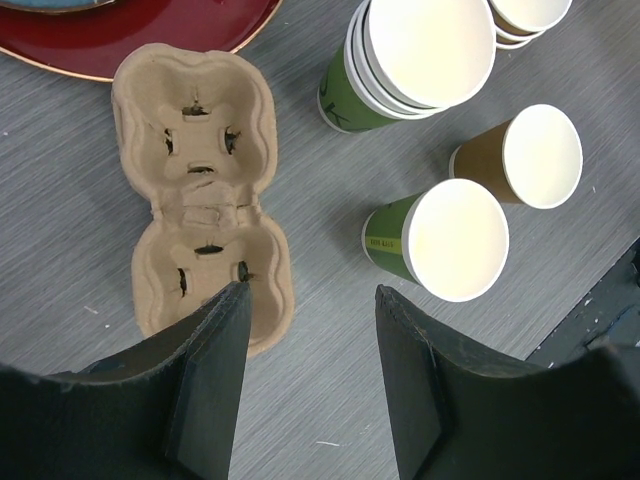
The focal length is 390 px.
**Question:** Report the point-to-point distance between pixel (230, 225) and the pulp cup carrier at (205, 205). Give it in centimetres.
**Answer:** Somewhere around 2.0 cm.

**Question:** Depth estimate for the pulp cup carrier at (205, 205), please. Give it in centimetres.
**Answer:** Depth: 25.3 cm.

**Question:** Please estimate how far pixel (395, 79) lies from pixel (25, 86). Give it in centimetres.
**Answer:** Just about 27.2 cm.

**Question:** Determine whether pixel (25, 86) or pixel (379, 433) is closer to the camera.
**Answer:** Pixel (25, 86) is nearer the lens.

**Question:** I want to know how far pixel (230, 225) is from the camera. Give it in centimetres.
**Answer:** The depth is 25.6 cm.

